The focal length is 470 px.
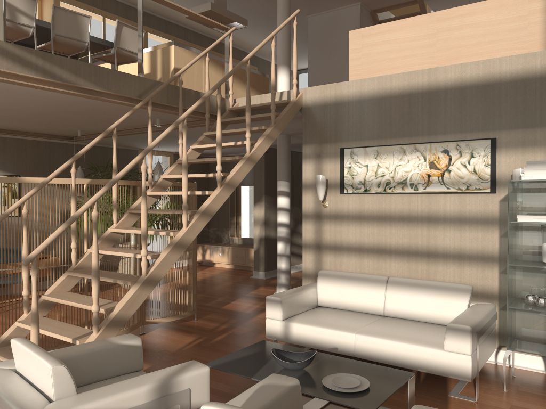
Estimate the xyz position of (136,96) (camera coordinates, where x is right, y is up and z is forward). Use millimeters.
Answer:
(-1374, 1089, 4770)

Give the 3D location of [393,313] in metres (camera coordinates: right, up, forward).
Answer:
(1.07, -0.97, 4.22)

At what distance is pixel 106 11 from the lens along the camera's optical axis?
842 centimetres

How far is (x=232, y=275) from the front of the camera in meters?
8.91

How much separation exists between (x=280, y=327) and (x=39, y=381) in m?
2.30

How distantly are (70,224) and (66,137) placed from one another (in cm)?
533

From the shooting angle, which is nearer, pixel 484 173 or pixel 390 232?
pixel 484 173

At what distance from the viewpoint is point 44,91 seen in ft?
14.8

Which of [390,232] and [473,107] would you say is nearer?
[473,107]

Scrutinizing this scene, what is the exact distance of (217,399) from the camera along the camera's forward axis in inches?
135

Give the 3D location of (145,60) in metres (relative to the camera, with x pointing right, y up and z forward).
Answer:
(-1.85, 2.09, 6.86)

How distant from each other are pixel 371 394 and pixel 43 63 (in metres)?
3.62

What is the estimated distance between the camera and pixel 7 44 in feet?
12.3

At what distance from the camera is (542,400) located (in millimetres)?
3423

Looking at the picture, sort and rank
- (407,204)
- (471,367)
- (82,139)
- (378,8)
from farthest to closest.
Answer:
1. (378,8)
2. (82,139)
3. (407,204)
4. (471,367)

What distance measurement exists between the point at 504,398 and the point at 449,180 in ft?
6.21

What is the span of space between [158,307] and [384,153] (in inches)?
142

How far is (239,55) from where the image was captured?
11512 mm

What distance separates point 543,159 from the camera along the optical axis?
3967 mm

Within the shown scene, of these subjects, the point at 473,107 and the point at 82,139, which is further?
the point at 82,139

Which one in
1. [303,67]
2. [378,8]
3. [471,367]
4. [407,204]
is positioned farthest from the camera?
[303,67]

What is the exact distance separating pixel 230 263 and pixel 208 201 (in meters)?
5.62

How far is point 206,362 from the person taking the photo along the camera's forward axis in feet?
13.8
